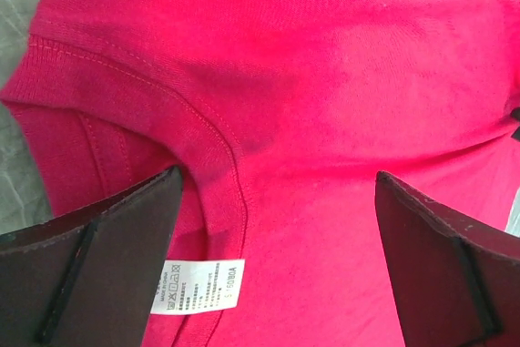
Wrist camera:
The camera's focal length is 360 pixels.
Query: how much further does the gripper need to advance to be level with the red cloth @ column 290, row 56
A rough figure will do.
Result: 6 centimetres
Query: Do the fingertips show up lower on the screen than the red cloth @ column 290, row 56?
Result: yes
